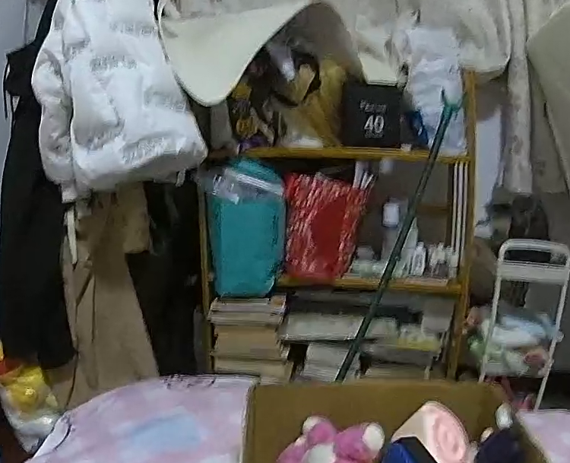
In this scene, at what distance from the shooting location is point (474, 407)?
1.376 feet

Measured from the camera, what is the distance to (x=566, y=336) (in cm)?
138.5

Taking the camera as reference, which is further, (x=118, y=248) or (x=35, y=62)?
(x=118, y=248)

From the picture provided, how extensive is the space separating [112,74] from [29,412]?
87.9 centimetres

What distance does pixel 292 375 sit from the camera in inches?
49.47

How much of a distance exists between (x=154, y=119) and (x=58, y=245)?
0.412 meters

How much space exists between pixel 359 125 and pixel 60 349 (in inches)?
36.53

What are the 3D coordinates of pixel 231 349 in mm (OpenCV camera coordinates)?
(-140, 314, 1222)

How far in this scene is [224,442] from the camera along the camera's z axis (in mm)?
495

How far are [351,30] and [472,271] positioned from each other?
30.80 inches

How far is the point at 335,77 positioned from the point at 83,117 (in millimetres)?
628

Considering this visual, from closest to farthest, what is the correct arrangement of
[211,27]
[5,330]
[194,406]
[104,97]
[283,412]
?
[283,412]
[194,406]
[104,97]
[5,330]
[211,27]

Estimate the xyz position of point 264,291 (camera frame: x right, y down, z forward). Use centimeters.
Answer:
(-5.3, 15.1, 118.5)

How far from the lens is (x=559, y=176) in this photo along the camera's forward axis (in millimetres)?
1199

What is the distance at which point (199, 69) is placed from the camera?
38.16 inches

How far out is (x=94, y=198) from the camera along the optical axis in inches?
42.04

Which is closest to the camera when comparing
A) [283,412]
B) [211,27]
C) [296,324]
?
[283,412]

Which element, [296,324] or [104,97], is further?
[296,324]

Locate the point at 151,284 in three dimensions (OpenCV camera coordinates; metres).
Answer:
(-0.364, 0.143, 1.243)

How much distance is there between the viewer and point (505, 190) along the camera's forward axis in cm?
128.5

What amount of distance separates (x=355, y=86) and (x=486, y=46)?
0.469 meters

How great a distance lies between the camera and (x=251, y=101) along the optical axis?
1.138 m

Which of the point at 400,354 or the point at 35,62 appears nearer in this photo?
the point at 35,62
